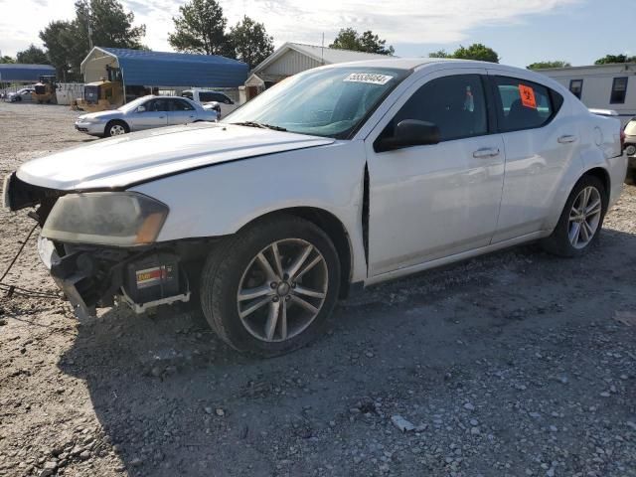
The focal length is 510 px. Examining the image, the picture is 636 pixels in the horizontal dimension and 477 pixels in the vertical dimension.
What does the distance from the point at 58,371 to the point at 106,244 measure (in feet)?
3.01

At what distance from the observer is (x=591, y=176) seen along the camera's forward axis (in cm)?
472

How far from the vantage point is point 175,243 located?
2.51 m

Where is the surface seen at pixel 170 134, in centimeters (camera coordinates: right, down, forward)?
(-99, -70, 343)

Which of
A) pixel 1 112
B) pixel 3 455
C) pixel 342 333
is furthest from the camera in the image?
pixel 1 112

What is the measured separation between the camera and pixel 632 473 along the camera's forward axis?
7.06ft

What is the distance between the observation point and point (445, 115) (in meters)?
3.57

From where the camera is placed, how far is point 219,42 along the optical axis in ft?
218

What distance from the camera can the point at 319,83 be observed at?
12.5ft

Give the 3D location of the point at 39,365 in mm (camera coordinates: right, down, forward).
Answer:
(-1573, 715, 2883)

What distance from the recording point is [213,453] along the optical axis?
224 cm

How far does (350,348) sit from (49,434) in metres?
1.66

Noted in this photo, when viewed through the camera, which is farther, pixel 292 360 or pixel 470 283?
pixel 470 283

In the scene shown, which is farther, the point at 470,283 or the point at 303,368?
the point at 470,283

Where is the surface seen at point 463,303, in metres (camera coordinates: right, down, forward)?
(1.09, 0.49, 3.82)

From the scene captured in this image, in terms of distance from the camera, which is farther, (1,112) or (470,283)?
(1,112)

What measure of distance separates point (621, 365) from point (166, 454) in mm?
2573

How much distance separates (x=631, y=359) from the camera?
3072 mm

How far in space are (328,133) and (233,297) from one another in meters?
1.19

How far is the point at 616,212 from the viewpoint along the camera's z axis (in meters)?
6.75

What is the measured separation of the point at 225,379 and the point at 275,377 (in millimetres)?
276

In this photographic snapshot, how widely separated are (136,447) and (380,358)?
143 cm

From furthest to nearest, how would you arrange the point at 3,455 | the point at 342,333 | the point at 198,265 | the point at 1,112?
the point at 1,112
the point at 342,333
the point at 198,265
the point at 3,455
